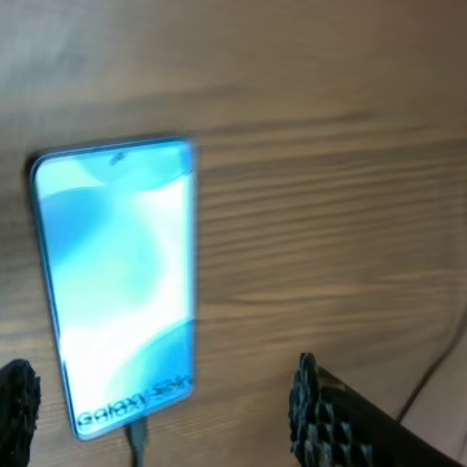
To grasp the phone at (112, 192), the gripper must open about 7.7 centimetres.
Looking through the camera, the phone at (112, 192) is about 18.8 centimetres away.
